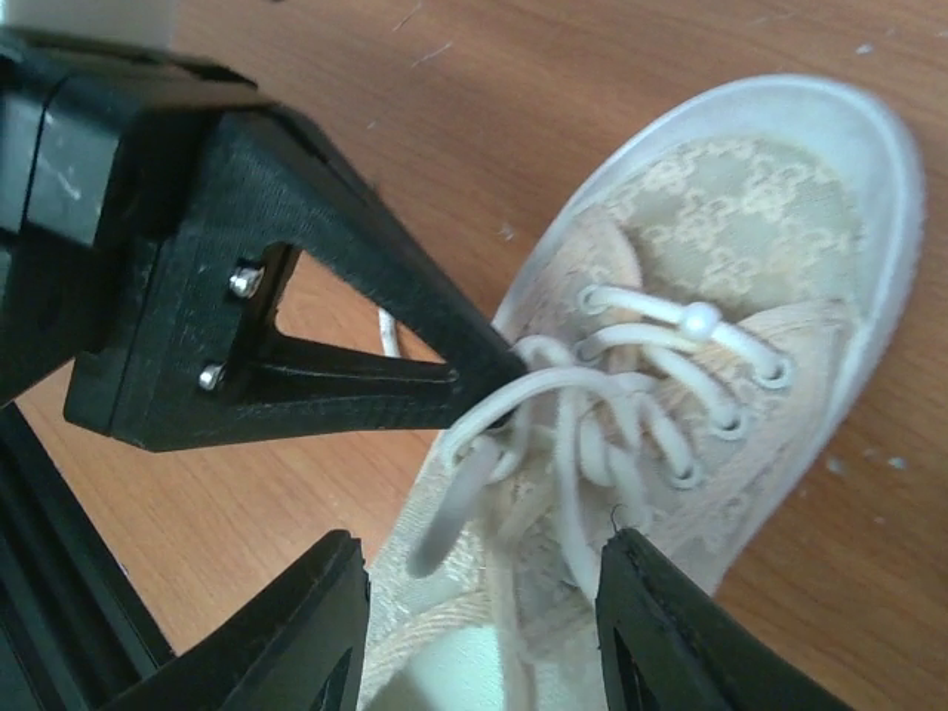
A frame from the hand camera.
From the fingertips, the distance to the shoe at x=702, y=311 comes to 7.8 centimeters.
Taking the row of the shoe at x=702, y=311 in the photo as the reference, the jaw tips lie below it.
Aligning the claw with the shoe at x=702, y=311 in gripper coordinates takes 5.1 centimeters to the right and 2.3 centimeters up.
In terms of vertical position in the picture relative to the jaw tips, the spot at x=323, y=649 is further down.
